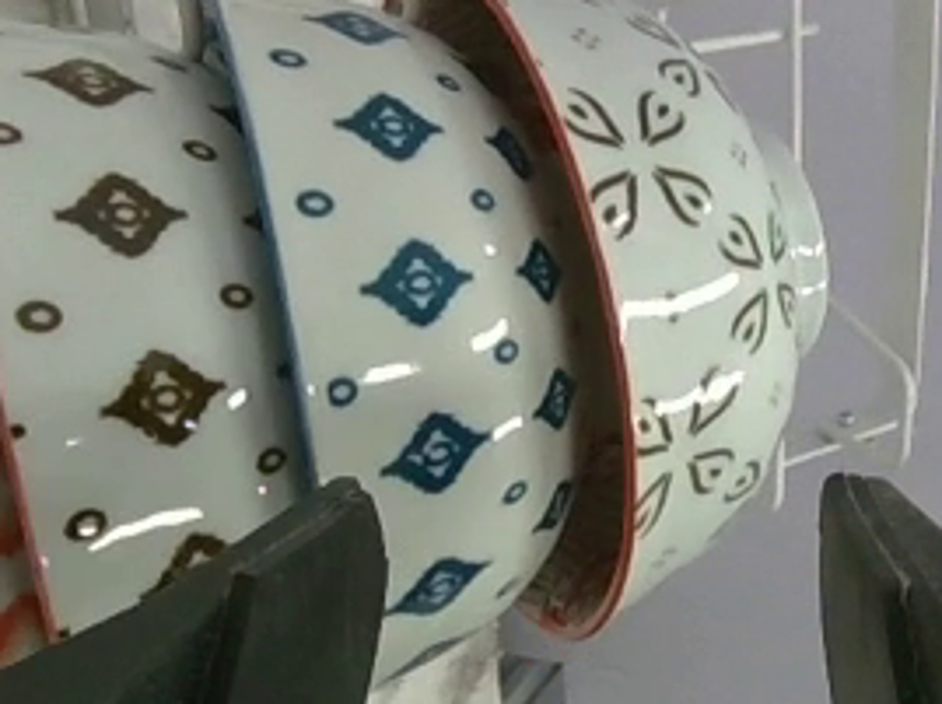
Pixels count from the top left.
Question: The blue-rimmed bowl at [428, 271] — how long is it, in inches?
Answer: 3.5 inches

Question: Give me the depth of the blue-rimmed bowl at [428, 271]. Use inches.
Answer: 6.9 inches

